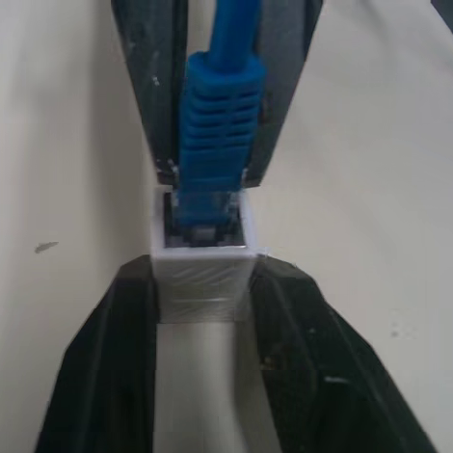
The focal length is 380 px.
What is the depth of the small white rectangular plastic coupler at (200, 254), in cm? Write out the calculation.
True size ≈ 2.2 cm
Edge pixels: (150, 254), (256, 254)
Size in pixels = 256 - 150 = 106 px
Distance = focal length · true size / size in pixels = 380 · 2.2 / 106 = 7.9 cm
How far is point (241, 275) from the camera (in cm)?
8.2
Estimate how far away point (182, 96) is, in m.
0.061
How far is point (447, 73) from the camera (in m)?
0.163
